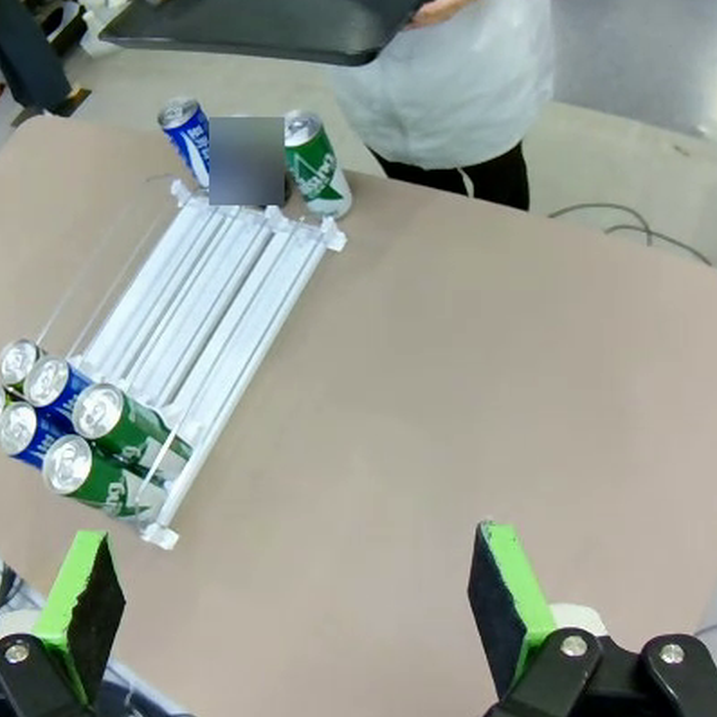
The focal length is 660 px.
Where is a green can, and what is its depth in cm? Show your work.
Location: (314, 164)
Edges: (293, 174), (336, 156)
Size in pixels = sqrt((336 - 293)^2 + (174 - 156)^2) = 47 px
Actual size ≈ 5.0 cm
Depth = focal length * actual size / size in pixels = 660 * 5.0 / 47 = 70.2 cm
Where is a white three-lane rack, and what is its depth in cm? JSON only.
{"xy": [182, 335], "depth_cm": 71.6}
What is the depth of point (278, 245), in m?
0.732
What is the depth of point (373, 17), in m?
0.574
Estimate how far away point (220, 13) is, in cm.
66.8
